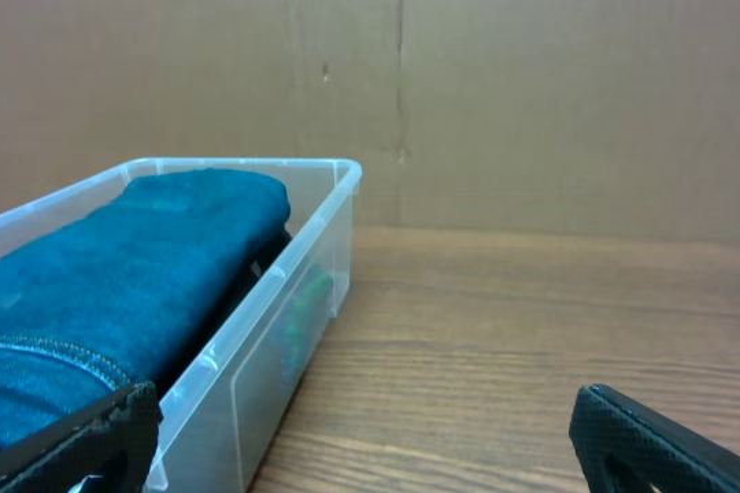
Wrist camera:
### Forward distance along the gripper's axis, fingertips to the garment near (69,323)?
Close to 125 millimeters.

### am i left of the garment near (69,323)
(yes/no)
no

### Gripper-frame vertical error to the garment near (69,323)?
The gripper should go 66 millimeters down.

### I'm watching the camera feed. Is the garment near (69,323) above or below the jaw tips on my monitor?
The garment near (69,323) appears above the jaw tips in the camera image.

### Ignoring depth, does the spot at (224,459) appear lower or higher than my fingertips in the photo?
In the photo, the spot at (224,459) appears lower than the fingertips.

